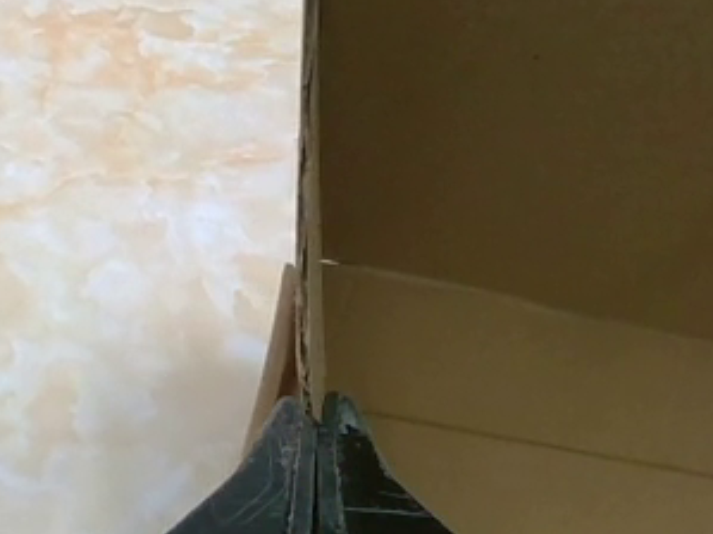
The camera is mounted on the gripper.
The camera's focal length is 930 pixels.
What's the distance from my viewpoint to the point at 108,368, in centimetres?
30.3 centimetres
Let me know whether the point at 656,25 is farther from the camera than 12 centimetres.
yes
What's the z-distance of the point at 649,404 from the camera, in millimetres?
244 millimetres
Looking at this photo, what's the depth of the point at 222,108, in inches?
16.5 inches
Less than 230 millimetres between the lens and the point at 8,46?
no
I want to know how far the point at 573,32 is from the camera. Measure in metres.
0.165 metres
